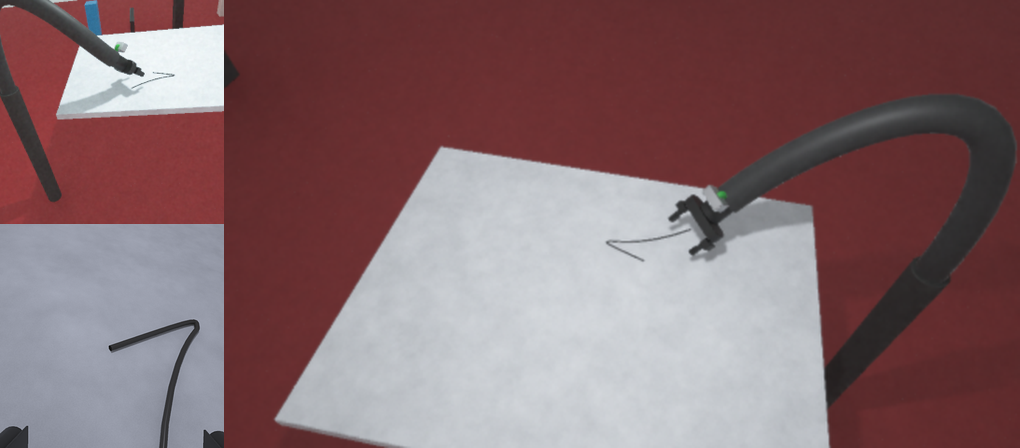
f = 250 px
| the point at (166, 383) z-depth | 20.4 cm |
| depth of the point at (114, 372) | 20.0 cm |
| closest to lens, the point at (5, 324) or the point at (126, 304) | the point at (5, 324) |
